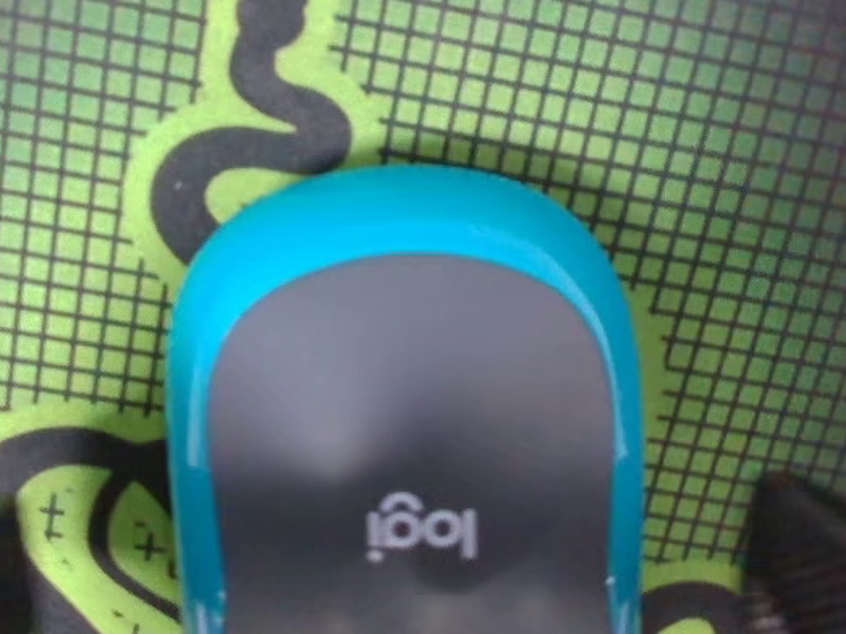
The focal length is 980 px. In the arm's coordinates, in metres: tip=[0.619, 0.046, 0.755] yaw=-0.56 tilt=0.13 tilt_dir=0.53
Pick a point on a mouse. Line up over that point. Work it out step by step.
Mouse: pixel (403, 456)
Spot straight below the gripper: (374, 555)
Error right in the image ≈ 0.001 m
Error up in the image ≈ 0.023 m
Image right, in the arm's axes = (cos(yaw), sin(yaw)) = (cos(-0.56), sin(-0.56)) = (0.847, -0.531)
Image up, in the arm's axes = (-sin(yaw), cos(yaw)) = (0.531, 0.847)
Move = error right * image right + error up * image up = 0.001 * (0.847, -0.531) + 0.023 * (0.531, 0.847) = (0.013, 0.019) m
New position = tip + move = (0.619, 0.046) + (0.013, 0.019) = (0.632, 0.065) m
Distance to move = sqrt(0.013^2 + 0.019^2) = 0.023 m
Lined up to begin with (within 0.02 m)? 0.023 >= 0.02, so no
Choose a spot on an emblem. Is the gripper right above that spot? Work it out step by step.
Emblem: pixel (274, 101)
Spot straight below the gripper: (374, 555)
Error right in the image ≈ -0.011 m
Error up in the image ≈ 0.056 m
Image right, in the arm's axes = (cos(yaw), sin(yaw)) = (cos(-0.56), sin(-0.56)) = (0.847, -0.531)
Image up, in the arm's axes = (-sin(yaw), cos(yaw)) = (0.531, 0.847)
Move = error right * image right + error up * image up = -0.011 * (0.847, -0.531) + 0.056 * (0.531, 0.847) = (0.020, 0.053) m
New position = tip + move = (0.619, 0.046) + (0.020, 0.053) = (0.639, 0.099) m
Distance to move = sqrt(0.020^2 + 0.053^2) = 0.057 m
Lined up (within 0.02 m)? 0.057 >= 0.02, so no
